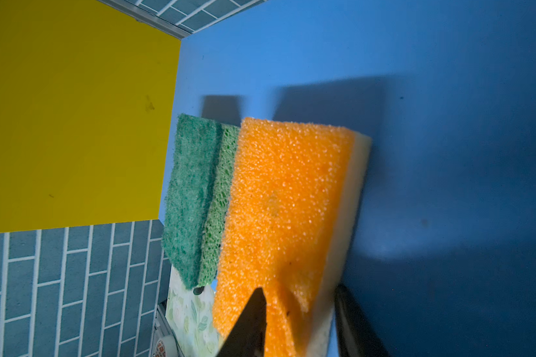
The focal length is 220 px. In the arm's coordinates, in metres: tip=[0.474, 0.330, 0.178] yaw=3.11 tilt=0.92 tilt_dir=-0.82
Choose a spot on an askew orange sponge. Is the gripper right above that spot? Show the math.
Askew orange sponge: pixel (299, 167)
Spot straight below the gripper: (295, 298)
Gap right in the picture ~ 0.008 m
Gap up in the picture ~ 0.052 m
Picture right, in the arm's axes = (cos(yaw), sin(yaw)) = (cos(3.11), sin(3.11)) = (-1.000, 0.032)
Picture up, in the arm's axes = (-sin(yaw), cos(yaw)) = (-0.032, -1.000)
Move = gap right * picture right + gap up * picture up = 0.008 * (-1.000, 0.032) + 0.052 * (-0.032, -1.000) = (-0.010, -0.052) m
New position = tip + move = (0.474, 0.330) + (-0.010, -0.052) = (0.464, 0.278) m
Length of the move = sqrt((-0.010)**2 + (-0.052)**2) = 0.053 m
Lined up (within 0.02 m)? 0.053 >= 0.02, so no
